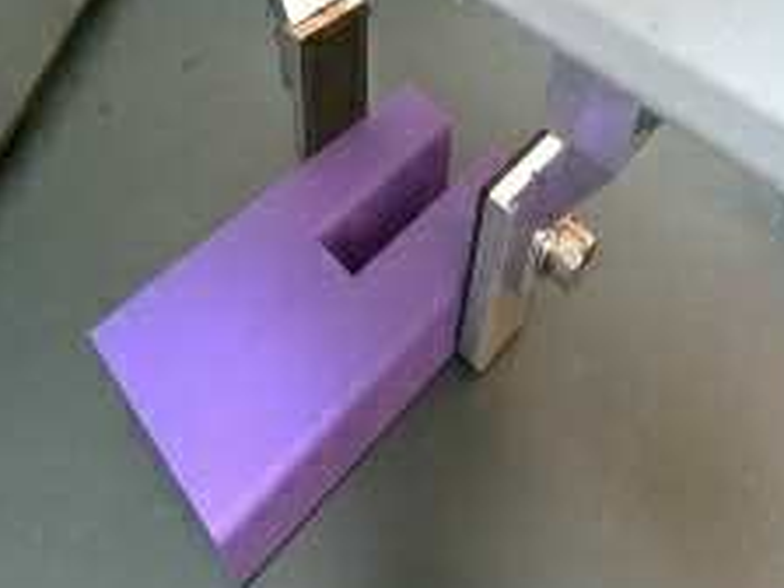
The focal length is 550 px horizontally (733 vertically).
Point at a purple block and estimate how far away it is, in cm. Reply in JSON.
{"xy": [274, 355], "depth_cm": 12.6}
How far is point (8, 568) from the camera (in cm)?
11.8
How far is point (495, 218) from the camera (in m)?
0.115
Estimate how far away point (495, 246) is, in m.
0.118
